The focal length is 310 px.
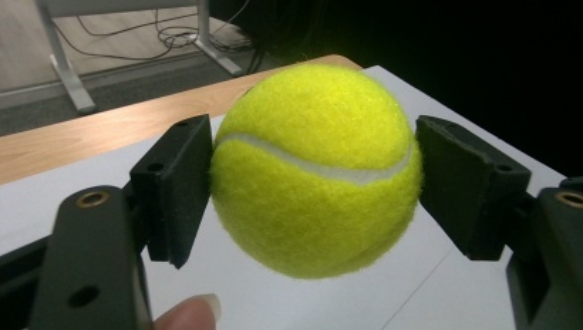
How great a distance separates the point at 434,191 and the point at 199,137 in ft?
0.23

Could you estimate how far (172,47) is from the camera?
1.97 m

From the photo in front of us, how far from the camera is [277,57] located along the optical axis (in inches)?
78.09

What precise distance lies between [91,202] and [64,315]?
1.25 inches

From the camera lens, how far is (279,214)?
68 mm

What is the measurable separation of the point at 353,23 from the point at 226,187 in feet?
5.04

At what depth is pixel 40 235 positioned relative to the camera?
0.25 meters

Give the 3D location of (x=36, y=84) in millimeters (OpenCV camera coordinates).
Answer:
(-1239, -390, 1491)

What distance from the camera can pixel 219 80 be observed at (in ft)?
5.89

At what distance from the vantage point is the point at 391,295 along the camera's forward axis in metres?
0.27

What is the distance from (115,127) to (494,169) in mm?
424

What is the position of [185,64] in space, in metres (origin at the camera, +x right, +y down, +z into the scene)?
(-0.638, -0.605, 1.856)

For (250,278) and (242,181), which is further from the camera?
(250,278)

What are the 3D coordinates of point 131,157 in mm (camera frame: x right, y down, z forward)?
(-172, -8, 331)

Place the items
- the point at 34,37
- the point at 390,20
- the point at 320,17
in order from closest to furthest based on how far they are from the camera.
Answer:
the point at 390,20 → the point at 320,17 → the point at 34,37

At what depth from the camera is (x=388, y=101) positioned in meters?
0.08

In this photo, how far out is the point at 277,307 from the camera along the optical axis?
0.793 ft

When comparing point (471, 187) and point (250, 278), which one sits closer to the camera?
point (471, 187)

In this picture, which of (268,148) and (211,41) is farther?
(211,41)

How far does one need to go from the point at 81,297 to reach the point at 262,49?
7.155 feet

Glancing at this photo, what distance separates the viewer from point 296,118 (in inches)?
2.63

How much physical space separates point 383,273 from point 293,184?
0.25 metres

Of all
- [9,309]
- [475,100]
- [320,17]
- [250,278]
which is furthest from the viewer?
[320,17]
